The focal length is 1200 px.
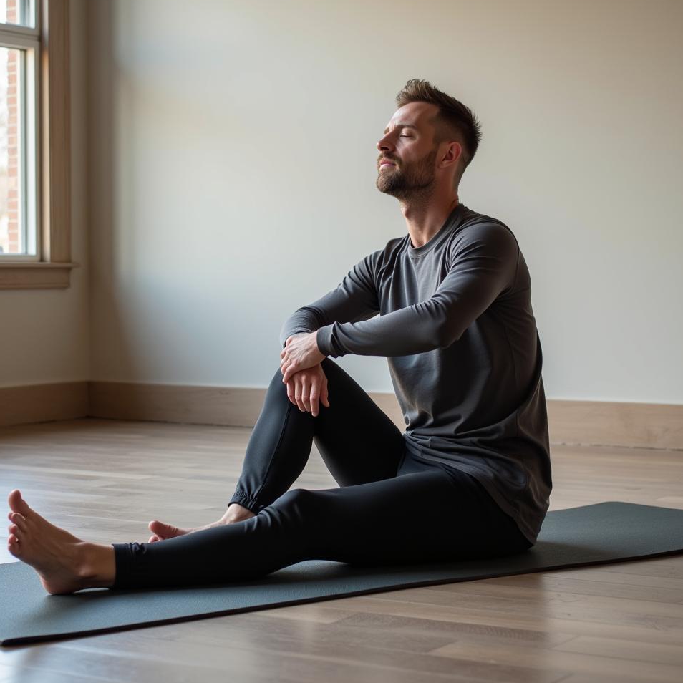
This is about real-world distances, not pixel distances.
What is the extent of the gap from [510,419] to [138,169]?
3.65 metres

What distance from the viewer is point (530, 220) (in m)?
4.75

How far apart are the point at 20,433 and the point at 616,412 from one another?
8.14ft

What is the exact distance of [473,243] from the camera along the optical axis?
238cm

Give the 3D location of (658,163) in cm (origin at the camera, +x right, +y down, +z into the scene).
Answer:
(120, -67, 453)

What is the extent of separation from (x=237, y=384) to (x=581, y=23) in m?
2.16

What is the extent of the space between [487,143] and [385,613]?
3.08 metres

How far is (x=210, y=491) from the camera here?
3.54 metres

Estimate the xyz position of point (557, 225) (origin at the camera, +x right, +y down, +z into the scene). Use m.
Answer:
(0.85, -0.46, 4.70)

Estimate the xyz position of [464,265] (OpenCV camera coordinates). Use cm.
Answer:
(24, -15, 235)

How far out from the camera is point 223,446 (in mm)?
4681

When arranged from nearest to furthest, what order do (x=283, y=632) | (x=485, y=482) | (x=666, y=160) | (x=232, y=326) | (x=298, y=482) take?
(x=283, y=632)
(x=485, y=482)
(x=298, y=482)
(x=666, y=160)
(x=232, y=326)

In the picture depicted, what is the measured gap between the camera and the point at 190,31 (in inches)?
215

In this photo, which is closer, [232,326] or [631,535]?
[631,535]

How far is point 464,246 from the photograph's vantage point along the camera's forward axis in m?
2.39

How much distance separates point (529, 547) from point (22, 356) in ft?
11.6

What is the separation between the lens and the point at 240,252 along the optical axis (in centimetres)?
539

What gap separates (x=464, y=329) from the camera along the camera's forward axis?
2.31 meters

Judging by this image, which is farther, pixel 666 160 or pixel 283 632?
pixel 666 160

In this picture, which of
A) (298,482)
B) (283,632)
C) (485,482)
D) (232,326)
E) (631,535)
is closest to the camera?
(283,632)

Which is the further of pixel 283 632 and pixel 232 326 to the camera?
pixel 232 326

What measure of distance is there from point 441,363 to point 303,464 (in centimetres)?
35

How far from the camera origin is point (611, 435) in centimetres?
462
